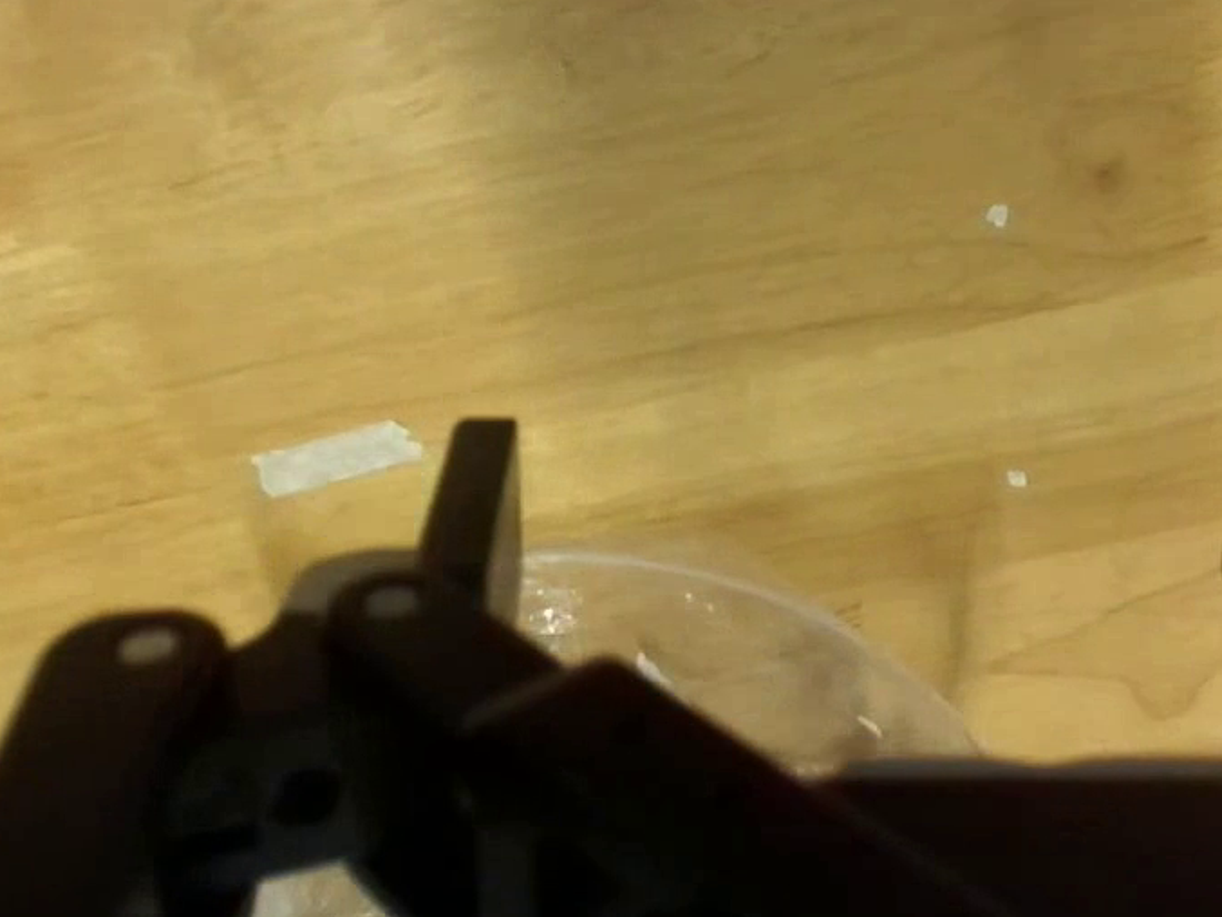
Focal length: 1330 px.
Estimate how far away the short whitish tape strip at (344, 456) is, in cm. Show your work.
True size ≈ 4.1 cm
Edge pixels: (257, 480), (413, 438)
Size in the image = √((413 - 257)² + (480 - 438)²) = 162 px
Distance from the camera = focal length · true size / size in the image = 1330 · 4.1 / 162 = 33.7 cm
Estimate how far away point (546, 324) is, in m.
0.321
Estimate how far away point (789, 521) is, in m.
0.354
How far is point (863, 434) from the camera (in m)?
0.342
